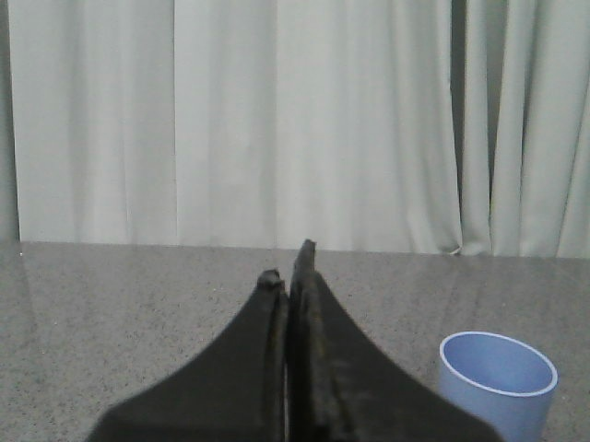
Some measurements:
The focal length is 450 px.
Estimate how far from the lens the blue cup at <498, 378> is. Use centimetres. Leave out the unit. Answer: 36.3
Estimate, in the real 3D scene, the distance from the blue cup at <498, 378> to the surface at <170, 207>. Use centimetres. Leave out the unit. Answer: 62.5
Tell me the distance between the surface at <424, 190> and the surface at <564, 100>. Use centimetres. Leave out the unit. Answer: 27.2
